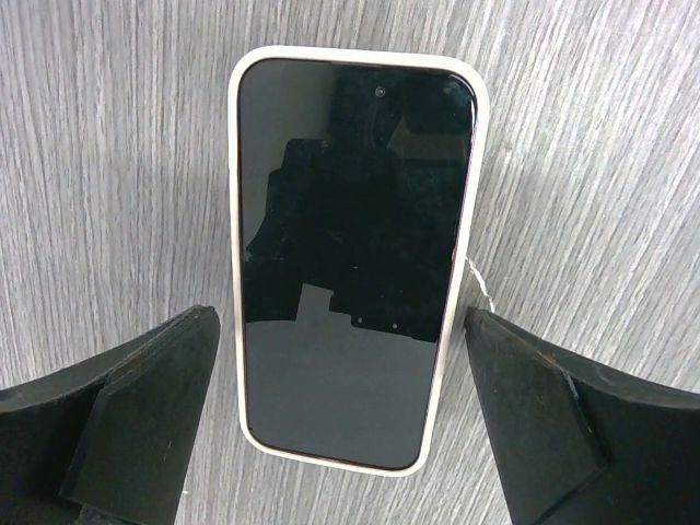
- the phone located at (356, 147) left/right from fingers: right: 5mm
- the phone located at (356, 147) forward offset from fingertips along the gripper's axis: 25mm
